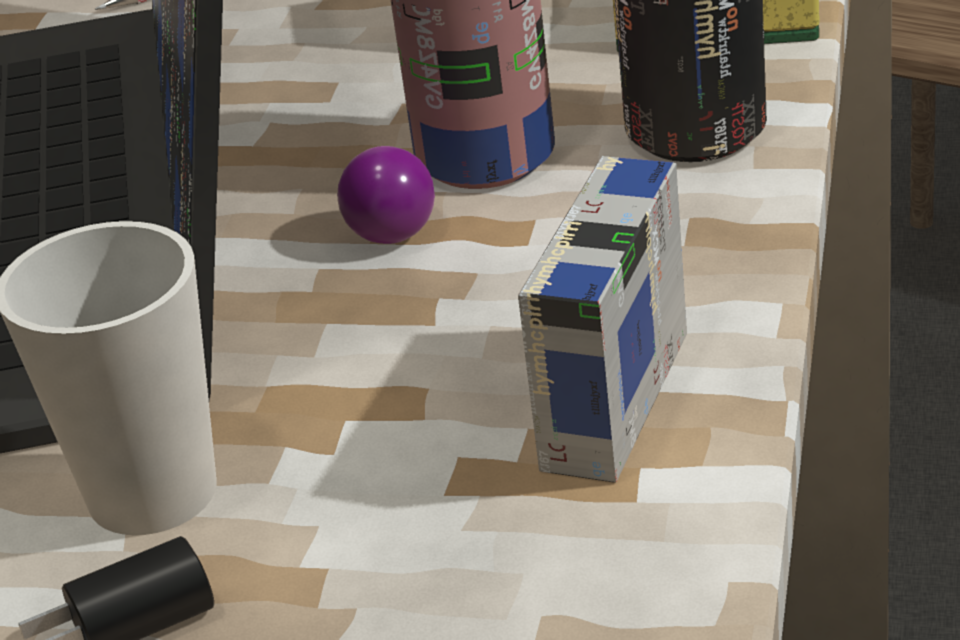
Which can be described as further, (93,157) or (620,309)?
(93,157)

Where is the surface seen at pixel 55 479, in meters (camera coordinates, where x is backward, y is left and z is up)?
(-0.722, 0.153, -0.057)

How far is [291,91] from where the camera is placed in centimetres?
94.8

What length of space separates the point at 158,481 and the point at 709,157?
29.4cm

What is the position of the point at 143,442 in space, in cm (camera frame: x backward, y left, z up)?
(-66.5, 11.1, -4.0)

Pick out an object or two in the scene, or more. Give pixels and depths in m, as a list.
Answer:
- box [604,317]: 0.650 m
- ball [386,195]: 0.801 m

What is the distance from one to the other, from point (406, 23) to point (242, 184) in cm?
11.6

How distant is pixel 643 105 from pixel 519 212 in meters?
0.069

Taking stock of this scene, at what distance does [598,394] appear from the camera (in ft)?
2.181

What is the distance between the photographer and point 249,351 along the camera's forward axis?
2.543 feet

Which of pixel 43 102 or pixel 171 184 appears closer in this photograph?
pixel 171 184

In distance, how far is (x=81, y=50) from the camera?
0.982m

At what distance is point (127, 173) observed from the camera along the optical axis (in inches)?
34.49

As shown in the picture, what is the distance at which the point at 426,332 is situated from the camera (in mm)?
772

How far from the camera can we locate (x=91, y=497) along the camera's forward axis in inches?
27.03

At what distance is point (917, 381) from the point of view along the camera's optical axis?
223.6 cm

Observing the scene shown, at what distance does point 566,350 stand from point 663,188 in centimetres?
7.7
